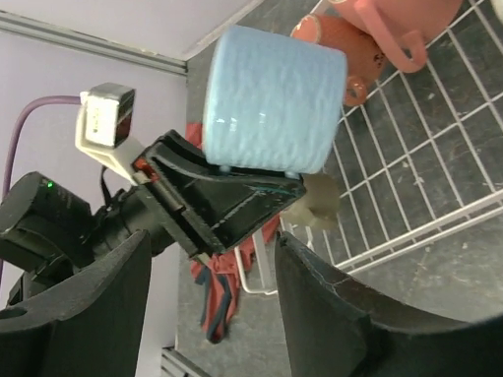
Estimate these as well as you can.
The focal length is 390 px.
**Which vertical edge of the frame is not the closest one to the mug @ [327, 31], left or right?**
left

**If pixel rows were numbered from the bottom of the photo upward, which of the mug or the handle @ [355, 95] would sit on a higher-numbered row?**
the mug

